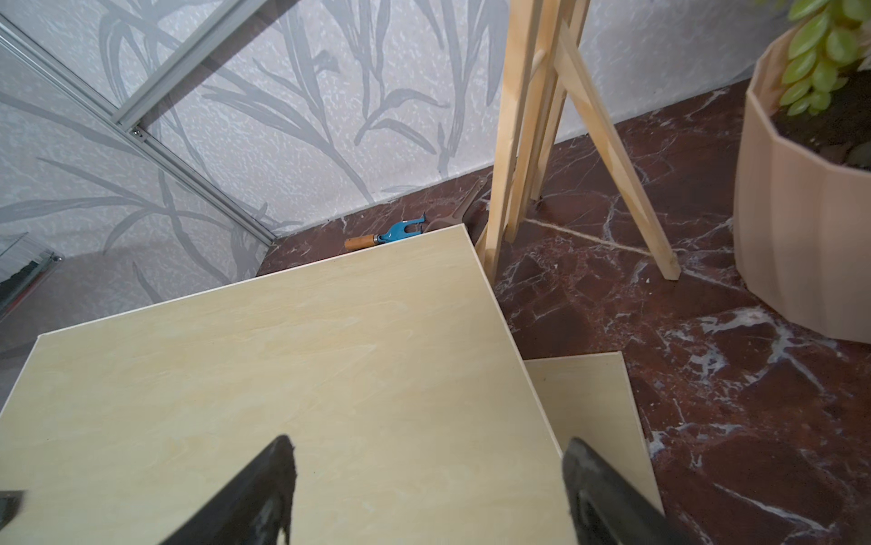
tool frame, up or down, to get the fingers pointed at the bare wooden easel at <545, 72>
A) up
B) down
A
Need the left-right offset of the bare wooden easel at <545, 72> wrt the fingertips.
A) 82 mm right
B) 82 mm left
A
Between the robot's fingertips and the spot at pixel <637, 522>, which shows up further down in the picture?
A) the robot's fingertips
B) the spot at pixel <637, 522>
B
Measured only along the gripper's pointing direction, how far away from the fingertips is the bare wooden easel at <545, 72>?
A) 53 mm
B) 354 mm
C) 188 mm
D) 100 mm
C
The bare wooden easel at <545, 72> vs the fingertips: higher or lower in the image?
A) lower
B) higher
B
